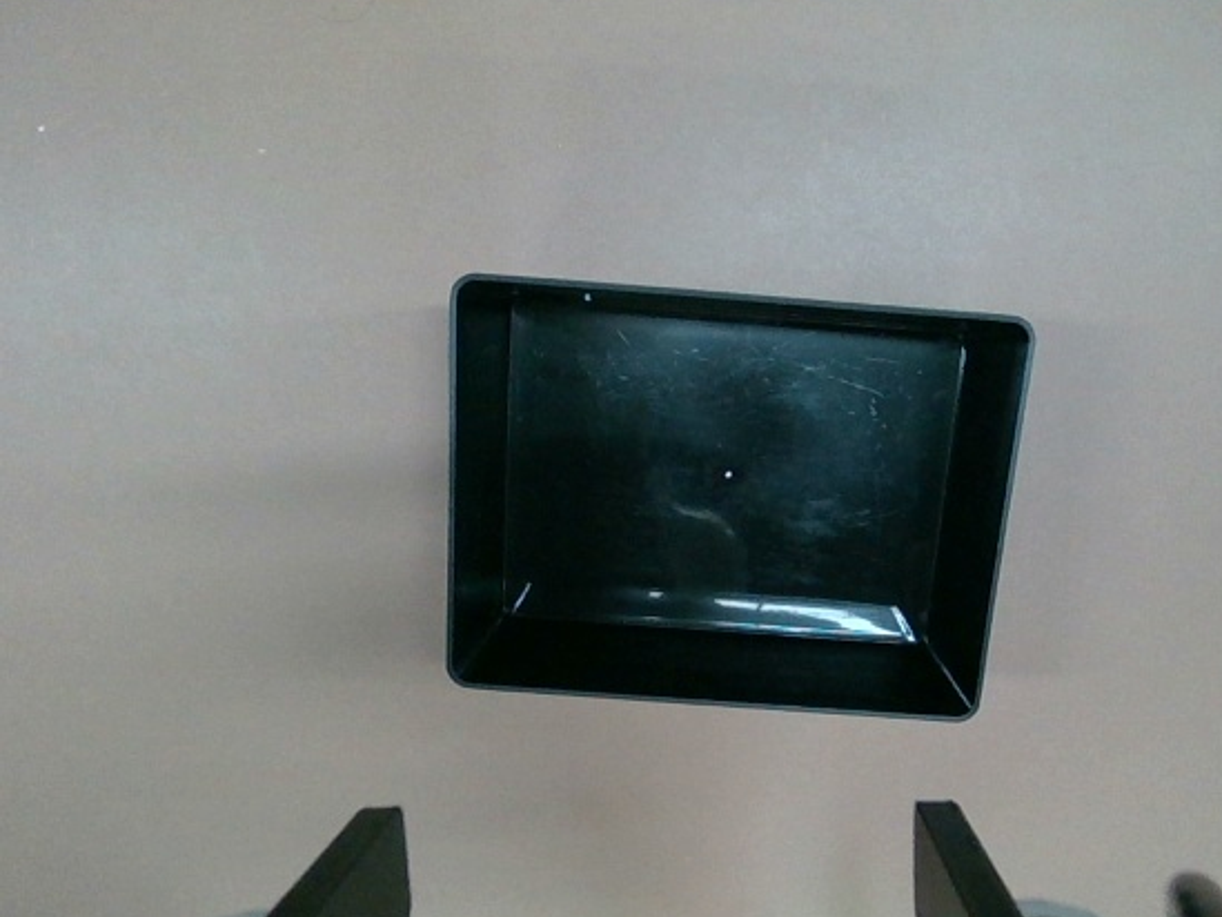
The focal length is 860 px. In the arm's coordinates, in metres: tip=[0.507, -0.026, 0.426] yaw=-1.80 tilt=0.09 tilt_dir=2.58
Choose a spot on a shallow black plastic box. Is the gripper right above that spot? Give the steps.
Shallow black plastic box: at (724, 499)
Spot straight below the gripper: (714, 464)
Offset right in the picture ≈ 0.007 m
Offset up in the picture ≈ -0.024 m
Picture right, in the arm's axes = (cos(yaw), sin(yaw)) = (cos(-1.80), sin(-1.80)) = (-0.227, -0.974)
Picture up, in the arm's axes = (-sin(yaw), cos(yaw)) = (0.974, -0.227)
Move = offset right · picture right + offset up · picture up = 0.007 · (-0.227, -0.974) + (-0.024) · (0.974, -0.227) = (-0.025, -0.001) m
Target = tip + move = (0.507, -0.026) + (-0.025, -0.001) = (0.482, -0.027) m
Length of the move = √((-0.025)² + (-0.001)²) = 0.025 m
Lined up (within 0.02 m)? 0.025 ≥ 0.02, so no
